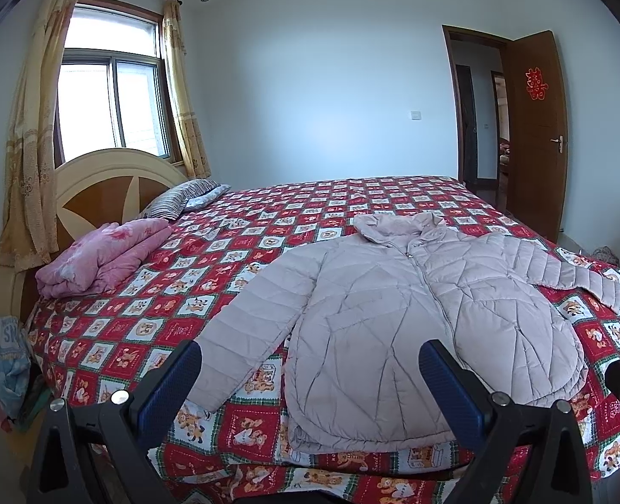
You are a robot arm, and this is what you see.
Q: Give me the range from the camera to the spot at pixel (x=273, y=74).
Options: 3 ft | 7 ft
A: 7 ft
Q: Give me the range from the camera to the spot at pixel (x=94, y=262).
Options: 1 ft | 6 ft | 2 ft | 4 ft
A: 2 ft
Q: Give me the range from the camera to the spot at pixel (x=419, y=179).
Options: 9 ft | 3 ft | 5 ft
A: 5 ft
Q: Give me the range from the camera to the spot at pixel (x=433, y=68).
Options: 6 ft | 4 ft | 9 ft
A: 6 ft
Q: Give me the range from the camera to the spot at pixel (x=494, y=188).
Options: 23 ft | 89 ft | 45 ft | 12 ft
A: 12 ft
